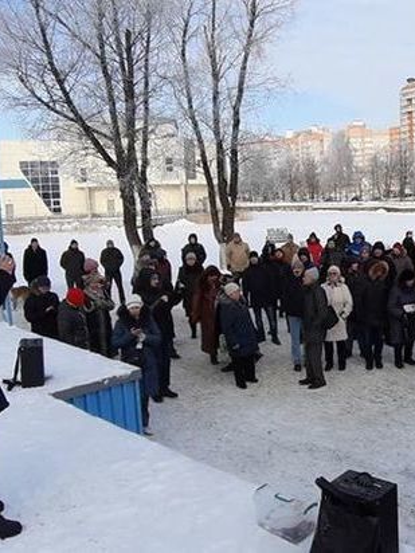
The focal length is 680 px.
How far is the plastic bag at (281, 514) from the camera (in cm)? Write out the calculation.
Opposite edges: (253, 501), (316, 521)
True size ~ 33.3 cm
Size in pixels = sqrt((316 - 253)**2 + (521 - 501)**2) = 66 px
Distance from the camera = focal length * true size / size in pixels = 680 * 33.3 / 66 = 343.1 cm
